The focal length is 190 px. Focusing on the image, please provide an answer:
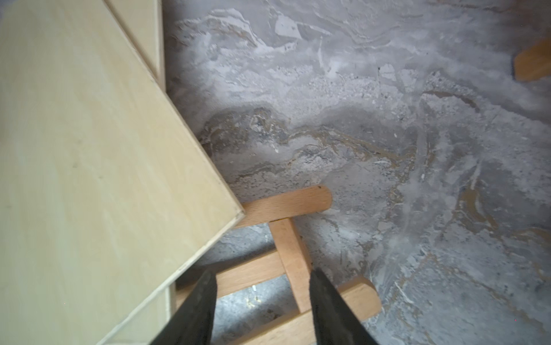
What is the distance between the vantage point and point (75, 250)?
0.171 meters

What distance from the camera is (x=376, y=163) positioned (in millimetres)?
170

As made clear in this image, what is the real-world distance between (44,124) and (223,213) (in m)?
0.235

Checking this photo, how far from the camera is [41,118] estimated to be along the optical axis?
0.213m

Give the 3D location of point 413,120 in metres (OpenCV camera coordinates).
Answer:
(0.128, -0.040, 0.165)

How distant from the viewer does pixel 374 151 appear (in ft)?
0.561

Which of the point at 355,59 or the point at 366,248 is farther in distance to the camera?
the point at 355,59

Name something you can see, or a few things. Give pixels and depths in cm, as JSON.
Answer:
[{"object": "easel", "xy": [293, 253], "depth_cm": 14.7}]

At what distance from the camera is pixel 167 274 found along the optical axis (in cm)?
14.3

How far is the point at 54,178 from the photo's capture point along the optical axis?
0.193m

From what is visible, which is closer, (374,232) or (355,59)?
(374,232)

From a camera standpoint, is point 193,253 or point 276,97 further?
point 276,97

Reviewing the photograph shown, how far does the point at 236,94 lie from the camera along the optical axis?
0.218 meters

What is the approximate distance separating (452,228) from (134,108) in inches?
11.11

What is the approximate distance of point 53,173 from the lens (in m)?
0.194

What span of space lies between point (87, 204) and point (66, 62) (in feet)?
0.515

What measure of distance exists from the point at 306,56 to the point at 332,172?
114mm

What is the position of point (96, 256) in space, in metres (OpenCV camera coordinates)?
(-0.143, 0.068, 0.164)
